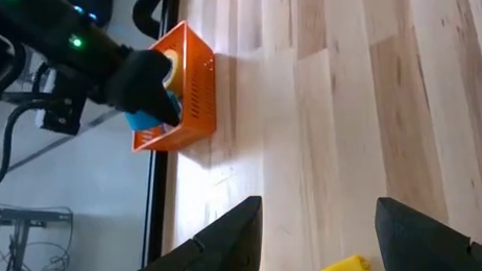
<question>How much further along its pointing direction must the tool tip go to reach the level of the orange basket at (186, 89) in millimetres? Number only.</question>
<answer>315</answer>
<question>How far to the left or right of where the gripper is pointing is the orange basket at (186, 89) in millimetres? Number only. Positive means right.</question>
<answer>-137</answer>
